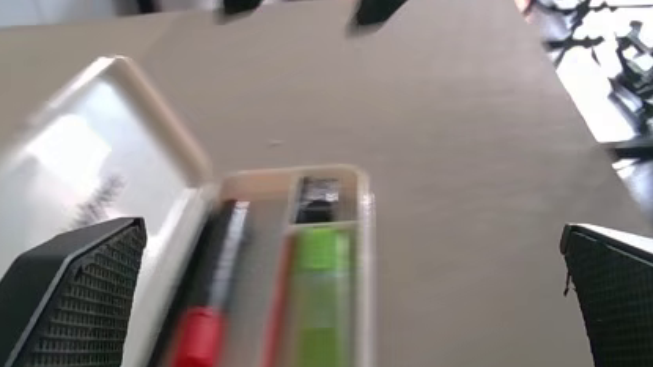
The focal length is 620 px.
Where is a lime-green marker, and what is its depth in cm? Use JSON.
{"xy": [321, 287], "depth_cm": 28.6}
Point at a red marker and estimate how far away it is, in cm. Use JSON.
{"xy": [203, 323], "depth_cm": 26.5}
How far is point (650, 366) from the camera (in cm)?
7.7
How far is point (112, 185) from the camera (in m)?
0.27
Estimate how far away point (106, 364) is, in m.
0.08
